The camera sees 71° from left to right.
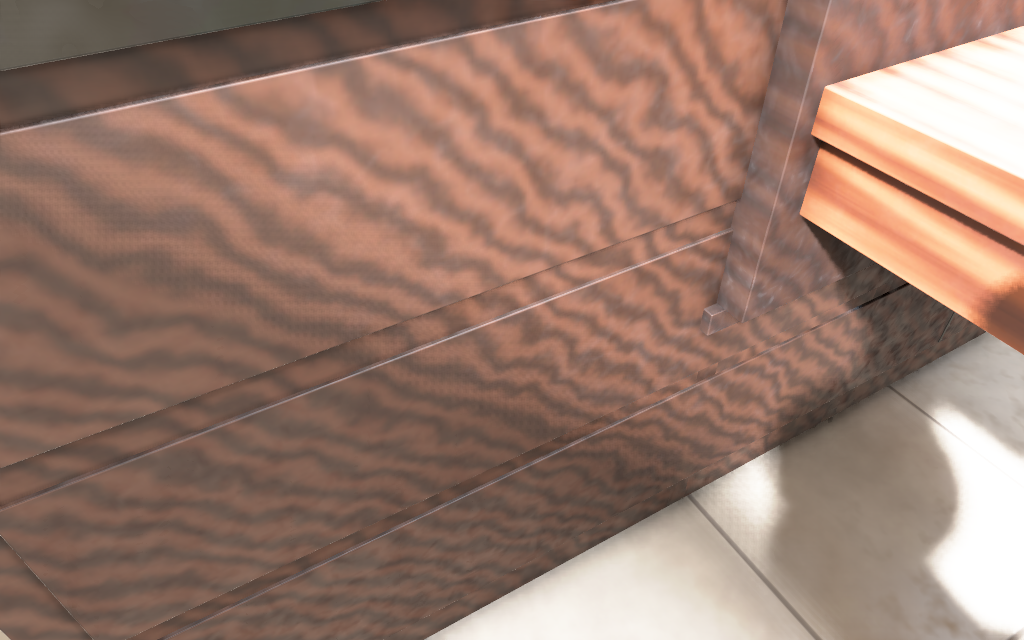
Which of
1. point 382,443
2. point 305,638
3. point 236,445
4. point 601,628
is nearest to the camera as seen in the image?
point 236,445

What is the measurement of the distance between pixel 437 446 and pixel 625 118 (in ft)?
1.27

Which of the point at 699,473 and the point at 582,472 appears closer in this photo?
the point at 582,472

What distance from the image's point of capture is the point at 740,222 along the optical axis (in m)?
0.80

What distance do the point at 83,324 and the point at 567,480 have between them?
0.63 m

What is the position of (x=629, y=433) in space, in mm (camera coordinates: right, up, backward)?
(159, -154, -965)

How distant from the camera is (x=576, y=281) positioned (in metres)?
0.73

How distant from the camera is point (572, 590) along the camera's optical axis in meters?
1.08

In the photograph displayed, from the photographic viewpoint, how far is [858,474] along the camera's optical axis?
48.52 inches

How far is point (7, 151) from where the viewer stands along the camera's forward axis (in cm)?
40.6

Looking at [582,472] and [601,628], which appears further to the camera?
[601,628]

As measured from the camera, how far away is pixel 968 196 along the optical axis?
0.59 meters

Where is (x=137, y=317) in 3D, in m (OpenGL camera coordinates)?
(-0.266, 0.002, -0.505)

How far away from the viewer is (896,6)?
656 millimetres

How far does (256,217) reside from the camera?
50.7cm

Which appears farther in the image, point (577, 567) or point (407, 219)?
point (577, 567)

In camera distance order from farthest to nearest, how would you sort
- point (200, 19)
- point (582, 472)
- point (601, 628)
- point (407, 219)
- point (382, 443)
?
point (601, 628) → point (582, 472) → point (382, 443) → point (407, 219) → point (200, 19)

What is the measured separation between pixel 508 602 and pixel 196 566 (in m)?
0.52

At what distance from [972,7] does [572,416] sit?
601 millimetres

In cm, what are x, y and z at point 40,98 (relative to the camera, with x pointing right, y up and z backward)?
(-26.7, 12.5, -40.3)

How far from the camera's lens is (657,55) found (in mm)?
606

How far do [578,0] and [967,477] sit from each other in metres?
1.13

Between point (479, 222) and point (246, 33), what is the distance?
24.0 cm
